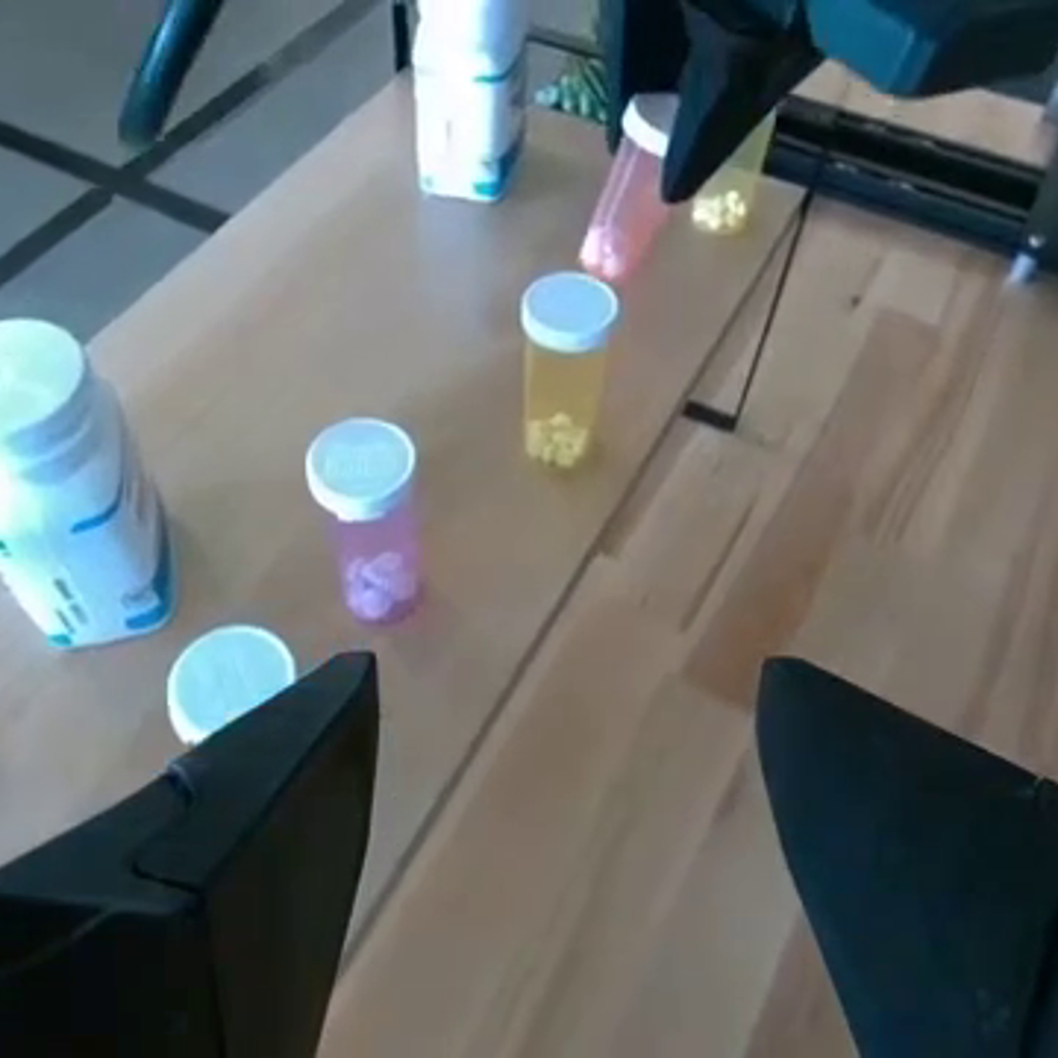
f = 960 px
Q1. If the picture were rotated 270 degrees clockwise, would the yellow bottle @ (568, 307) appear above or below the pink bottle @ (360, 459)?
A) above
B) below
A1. A

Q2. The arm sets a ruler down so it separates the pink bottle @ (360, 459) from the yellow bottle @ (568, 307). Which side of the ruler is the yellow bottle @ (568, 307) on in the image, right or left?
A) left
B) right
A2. B

